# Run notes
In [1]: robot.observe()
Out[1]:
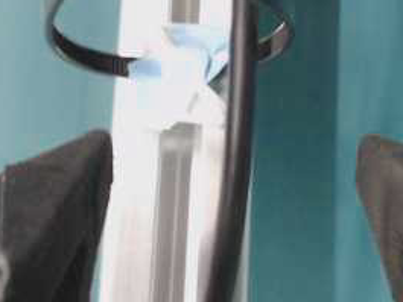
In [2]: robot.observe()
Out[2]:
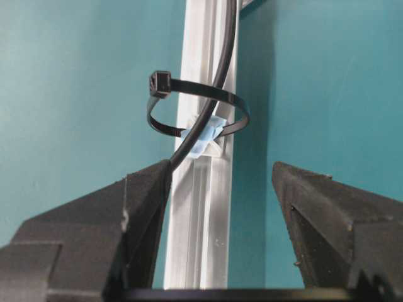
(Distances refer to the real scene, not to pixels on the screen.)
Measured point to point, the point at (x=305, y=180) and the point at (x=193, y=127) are 8.3 cm apart.
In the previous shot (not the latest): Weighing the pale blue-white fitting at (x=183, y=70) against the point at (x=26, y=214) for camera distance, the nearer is the point at (x=26, y=214).
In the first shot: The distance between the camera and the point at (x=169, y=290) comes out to 21.1 cm.
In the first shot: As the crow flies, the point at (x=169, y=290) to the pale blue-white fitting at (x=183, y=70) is 4.8 cm.
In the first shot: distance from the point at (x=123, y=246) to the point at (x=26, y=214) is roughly 11.2 cm
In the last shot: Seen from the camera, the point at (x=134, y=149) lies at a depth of 23.4 cm.
